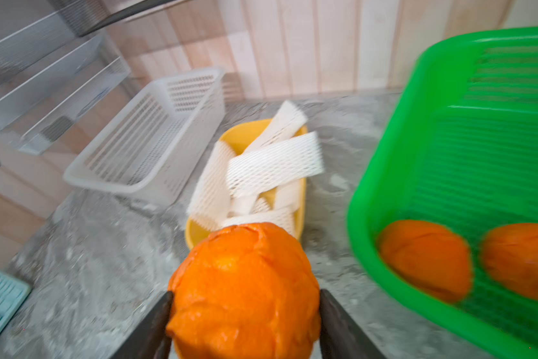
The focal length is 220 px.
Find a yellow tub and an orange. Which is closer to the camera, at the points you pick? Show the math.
Yellow tub: pixel (244, 133), depth ≈ 41.5 cm
Orange: pixel (244, 326), depth ≈ 7.2 cm
Compare the depths: 7.2 < 41.5
Closer to the camera: orange
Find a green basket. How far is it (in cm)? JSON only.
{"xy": [470, 166], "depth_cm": 28.4}
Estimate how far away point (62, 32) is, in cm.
50.9
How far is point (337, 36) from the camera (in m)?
0.44
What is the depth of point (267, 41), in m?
0.51
